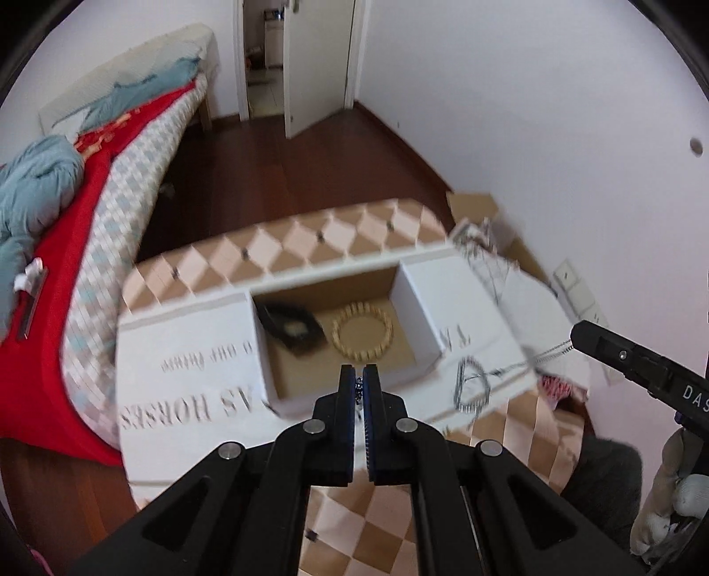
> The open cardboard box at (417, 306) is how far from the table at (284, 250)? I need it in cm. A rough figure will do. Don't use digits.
Twenty-two centimetres
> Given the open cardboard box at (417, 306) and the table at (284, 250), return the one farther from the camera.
The table
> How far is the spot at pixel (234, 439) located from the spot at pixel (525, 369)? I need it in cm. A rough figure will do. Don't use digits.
Thirty-nine centimetres
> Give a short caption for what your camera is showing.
Gripper over a bedroom table with an open box
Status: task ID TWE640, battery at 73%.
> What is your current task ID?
My current task ID is TWE640.
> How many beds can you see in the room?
There is one bed.
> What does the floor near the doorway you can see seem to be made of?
It seems to be made of dark reddish-brown wood.
